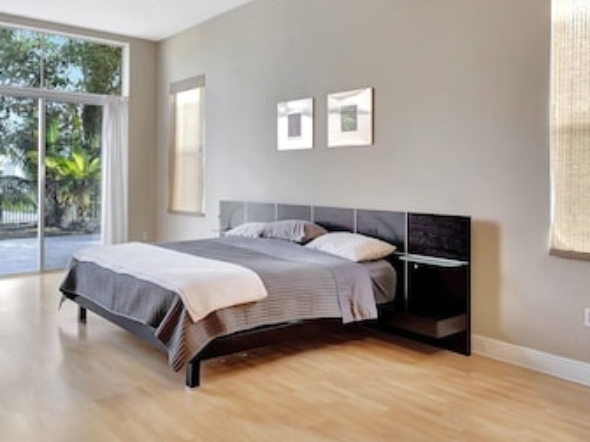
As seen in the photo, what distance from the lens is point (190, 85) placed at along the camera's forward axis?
251 inches

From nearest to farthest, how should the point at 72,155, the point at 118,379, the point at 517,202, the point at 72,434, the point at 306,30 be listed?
the point at 72,434 → the point at 118,379 → the point at 517,202 → the point at 306,30 → the point at 72,155

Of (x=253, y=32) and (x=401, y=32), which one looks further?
(x=253, y=32)

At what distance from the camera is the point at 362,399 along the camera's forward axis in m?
3.09

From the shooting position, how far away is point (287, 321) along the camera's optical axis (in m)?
3.49

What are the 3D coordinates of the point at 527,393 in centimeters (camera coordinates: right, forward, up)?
(126, 330, -94)

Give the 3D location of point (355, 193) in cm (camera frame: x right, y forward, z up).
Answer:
(49, 464, 25)

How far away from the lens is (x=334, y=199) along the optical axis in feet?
15.8

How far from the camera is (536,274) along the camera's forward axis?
3.66 m

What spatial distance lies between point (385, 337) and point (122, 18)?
14.7ft

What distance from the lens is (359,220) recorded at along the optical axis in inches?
180

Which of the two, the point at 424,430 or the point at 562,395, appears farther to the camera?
the point at 562,395

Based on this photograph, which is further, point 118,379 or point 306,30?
point 306,30

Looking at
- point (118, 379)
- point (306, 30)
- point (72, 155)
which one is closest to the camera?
point (118, 379)

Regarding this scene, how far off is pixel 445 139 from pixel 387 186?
61cm

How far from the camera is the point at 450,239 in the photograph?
3.98 metres

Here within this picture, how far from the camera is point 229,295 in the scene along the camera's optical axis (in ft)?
10.4

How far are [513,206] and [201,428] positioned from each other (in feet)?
7.94

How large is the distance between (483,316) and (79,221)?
4778mm

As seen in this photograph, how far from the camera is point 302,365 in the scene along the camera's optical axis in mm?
3570

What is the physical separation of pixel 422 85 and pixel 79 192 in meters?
4.39

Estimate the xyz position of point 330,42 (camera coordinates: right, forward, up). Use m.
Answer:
(0.31, 4.74, 1.61)

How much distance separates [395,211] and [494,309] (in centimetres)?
96
